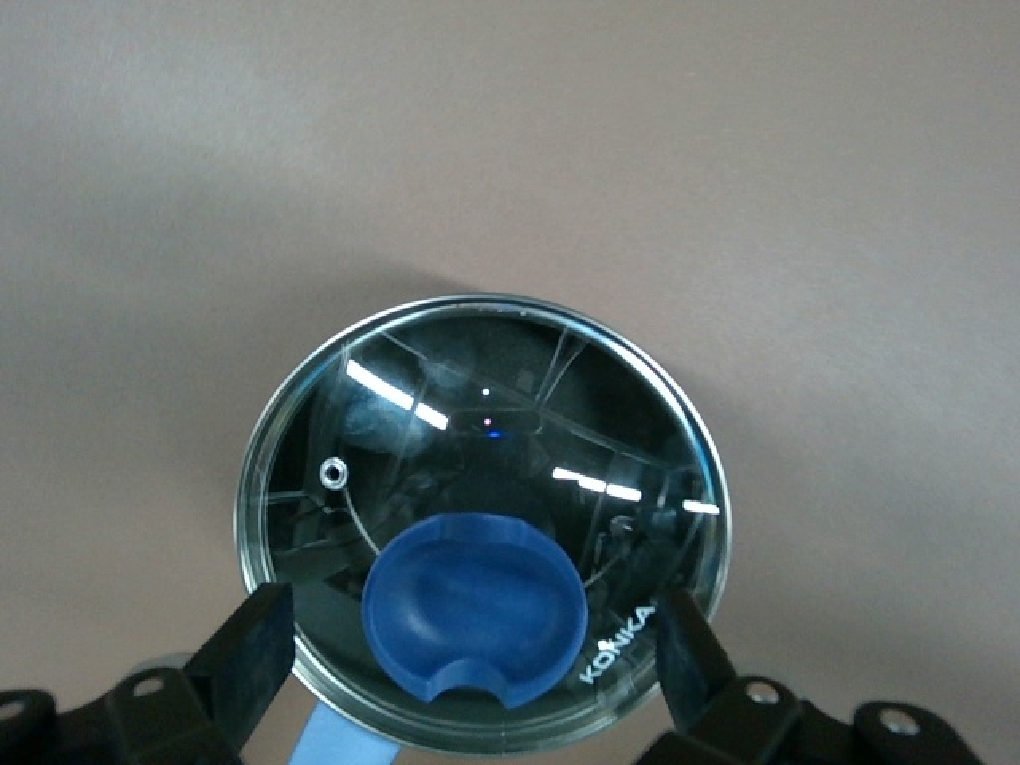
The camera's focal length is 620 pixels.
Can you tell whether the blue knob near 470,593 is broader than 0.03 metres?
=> Yes.
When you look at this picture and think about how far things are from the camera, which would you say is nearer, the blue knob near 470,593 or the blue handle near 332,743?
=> blue knob
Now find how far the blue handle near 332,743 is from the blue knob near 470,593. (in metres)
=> 0.119
